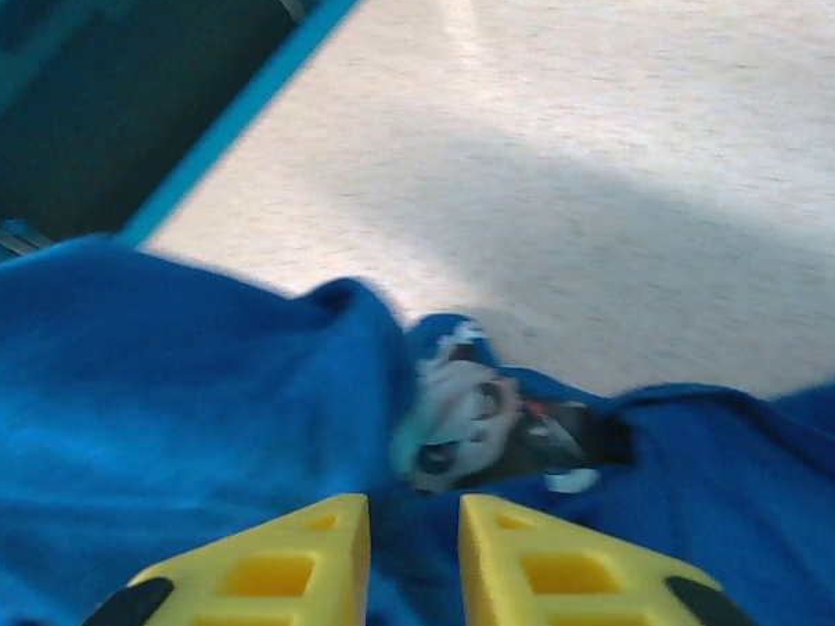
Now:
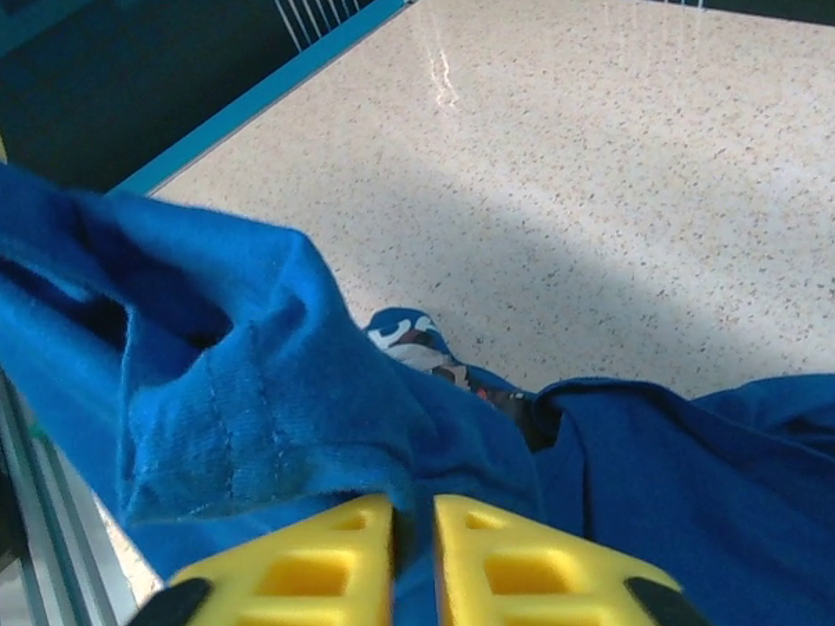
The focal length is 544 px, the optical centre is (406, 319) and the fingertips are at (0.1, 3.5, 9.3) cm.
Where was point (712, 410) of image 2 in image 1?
[803, 419]
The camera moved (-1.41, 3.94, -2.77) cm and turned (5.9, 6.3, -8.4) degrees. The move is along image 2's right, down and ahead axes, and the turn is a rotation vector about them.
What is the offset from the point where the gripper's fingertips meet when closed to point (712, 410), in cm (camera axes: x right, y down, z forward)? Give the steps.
Match in image 1: (803, 419)
Lens distortion: small
Without the rotation = (803, 419) rotated by (-5.9, -6.3, 8.4) degrees = (706, 520)
Shift in y = 520 - 410 = 110 px
Pixels from centre = 520 - 319 = 201 px
Depth = (focal length · move down - pixels from centre · move ahead) / shift = (544 · 3.94 - 201 · (-2.77)) / 110 = (2143.36 - (-556.77)) / 110 = 2700.13 / 110 = 24.5 cm
Right of the camera = (x - centre x) · depth / focal length = (712 - 406) · 24.5 / 544 = 13.8 cm
Down from the camera = (y - centre y) · depth / focal length = (410 - 319) · 24.5 / 544 = 4.1 cm
From the fingertips = (right, down, depth) - fingertips = (13.8, 4.1, 24.5) - (0.1, 3.5, 9.3) = (13.7, 0.6, 15.2) cm
Between the fingers? no
